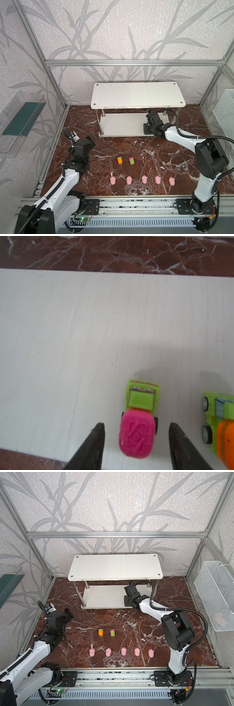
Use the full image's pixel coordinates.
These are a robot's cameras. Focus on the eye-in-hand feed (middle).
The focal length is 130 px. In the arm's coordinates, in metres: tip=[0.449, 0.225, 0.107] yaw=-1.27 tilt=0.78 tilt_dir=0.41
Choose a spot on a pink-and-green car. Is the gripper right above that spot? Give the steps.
Pink-and-green car: at (138, 426)
Spot straight below the gripper: (133, 428)
Offset right in the image ≈ 0.004 m
Offset up in the image ≈ 0.002 m
Image right, in the arm's axes = (cos(yaw), sin(yaw)) = (cos(-1.27), sin(-1.27)) = (0.296, -0.955)
Image up, in the arm's axes = (-sin(yaw), cos(yaw)) = (0.955, 0.296)
Move = offset right × image right + offset up × image up = 0.004 × (0.296, -0.955) + 0.002 × (0.955, 0.296) = (0.003, -0.003) m
Goal = tip + move = (0.449, 0.225) + (0.003, -0.003) = (0.452, 0.222) m
Distance to move = √(0.003² + (-0.003)²) = 0.004 m
Lined up (within 0.02 m)? 0.004 < 0.02, so yes
